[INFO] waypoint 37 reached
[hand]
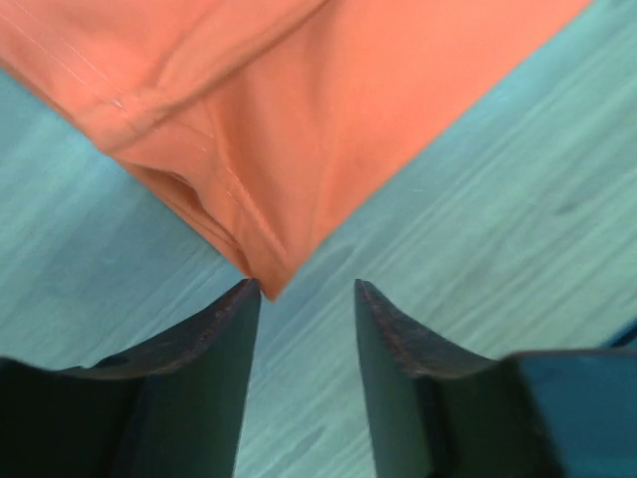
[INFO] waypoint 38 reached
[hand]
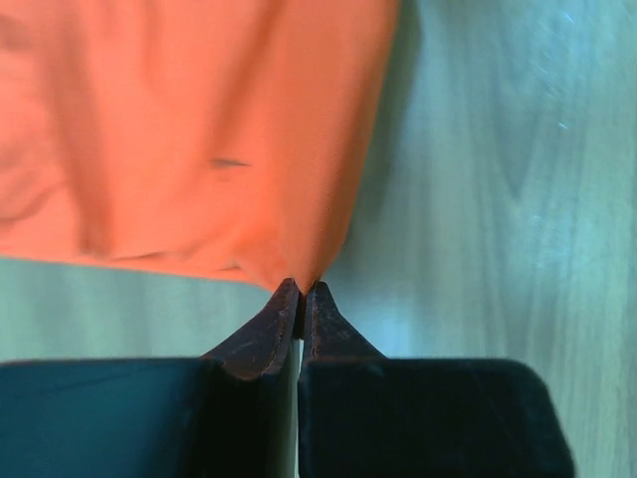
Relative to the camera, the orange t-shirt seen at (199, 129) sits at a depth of 7.1 in.
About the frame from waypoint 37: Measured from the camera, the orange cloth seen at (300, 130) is 6.0 in away.
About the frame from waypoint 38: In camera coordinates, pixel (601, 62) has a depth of 6.1 in.
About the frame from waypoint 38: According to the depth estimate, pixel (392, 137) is 7.1 in from the camera.
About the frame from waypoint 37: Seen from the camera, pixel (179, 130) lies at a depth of 5.7 in.
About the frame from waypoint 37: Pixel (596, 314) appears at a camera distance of 9.2 in.
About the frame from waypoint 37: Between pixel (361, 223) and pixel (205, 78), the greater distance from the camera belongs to pixel (361, 223).
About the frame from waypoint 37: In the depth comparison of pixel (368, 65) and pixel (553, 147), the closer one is pixel (368, 65).
